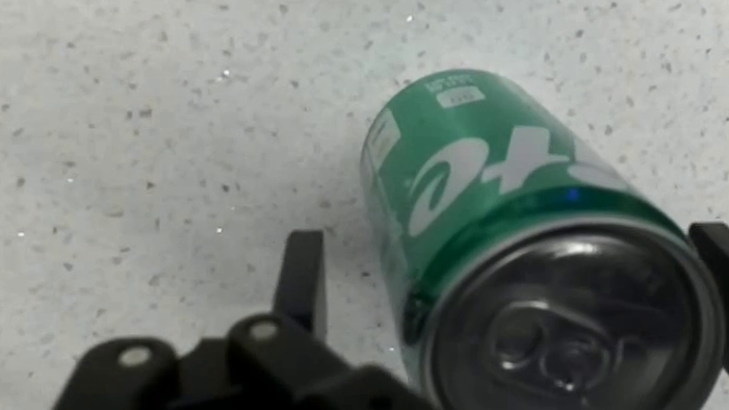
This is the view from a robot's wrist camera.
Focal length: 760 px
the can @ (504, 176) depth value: 14.6 cm
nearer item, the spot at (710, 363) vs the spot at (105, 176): the spot at (710, 363)
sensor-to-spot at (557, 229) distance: 13.2 cm
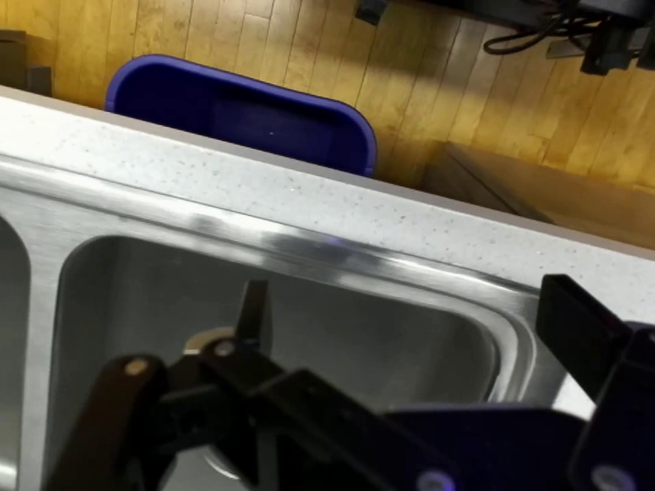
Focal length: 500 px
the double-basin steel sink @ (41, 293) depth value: 38.7 cm
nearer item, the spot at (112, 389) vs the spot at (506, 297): the spot at (112, 389)
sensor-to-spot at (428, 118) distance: 118.3 cm
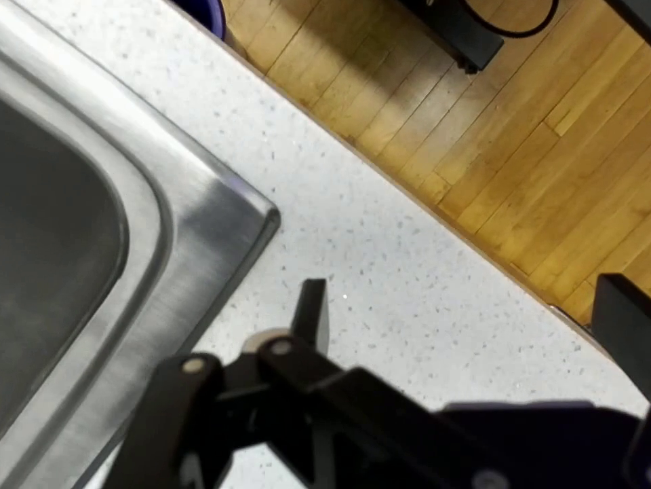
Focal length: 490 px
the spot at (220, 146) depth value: 23.5 cm
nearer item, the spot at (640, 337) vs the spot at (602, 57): the spot at (640, 337)
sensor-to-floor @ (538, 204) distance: 112.2 cm
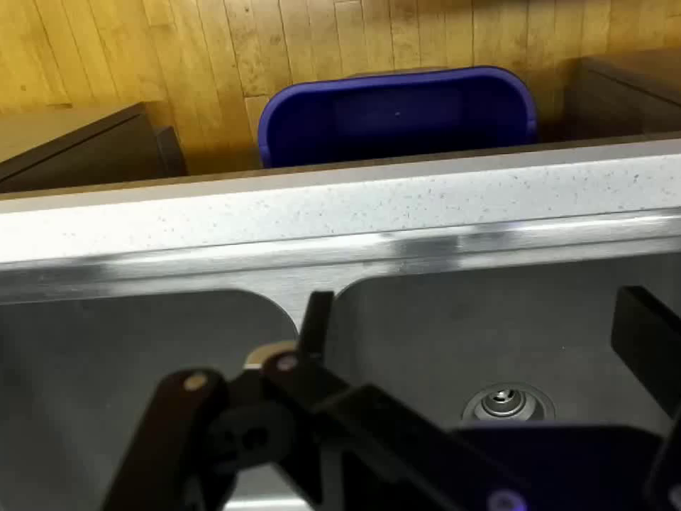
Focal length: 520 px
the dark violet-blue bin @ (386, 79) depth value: 70.3 cm
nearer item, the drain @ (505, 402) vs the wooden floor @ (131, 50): the drain
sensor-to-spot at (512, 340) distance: 57.4 cm
